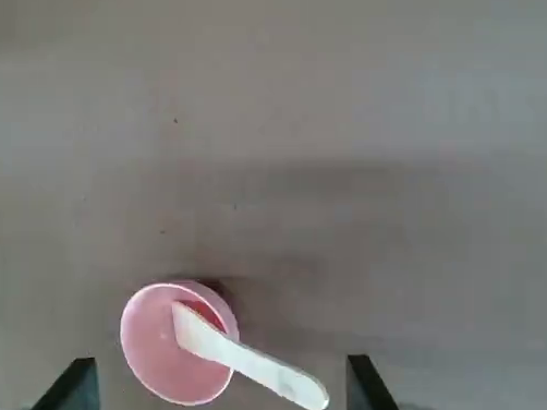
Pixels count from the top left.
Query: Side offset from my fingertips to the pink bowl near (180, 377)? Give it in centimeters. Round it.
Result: 6cm left
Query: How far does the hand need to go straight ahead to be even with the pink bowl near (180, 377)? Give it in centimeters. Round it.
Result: 25cm
